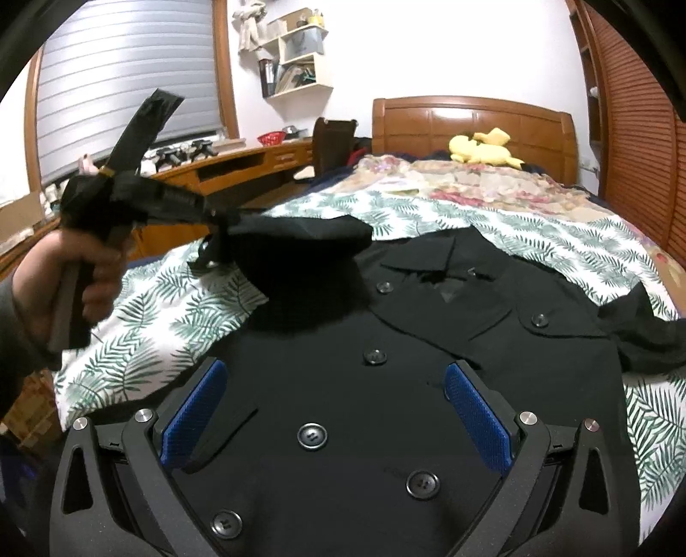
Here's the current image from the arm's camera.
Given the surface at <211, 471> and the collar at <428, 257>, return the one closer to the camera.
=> the surface at <211, 471>
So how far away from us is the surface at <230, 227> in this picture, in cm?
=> 25.4 cm
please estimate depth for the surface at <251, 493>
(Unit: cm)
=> 13.2 cm
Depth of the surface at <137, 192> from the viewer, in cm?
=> 13.3 cm
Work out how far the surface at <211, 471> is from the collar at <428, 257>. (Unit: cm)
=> 39.2 cm
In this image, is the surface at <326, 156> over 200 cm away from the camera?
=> no
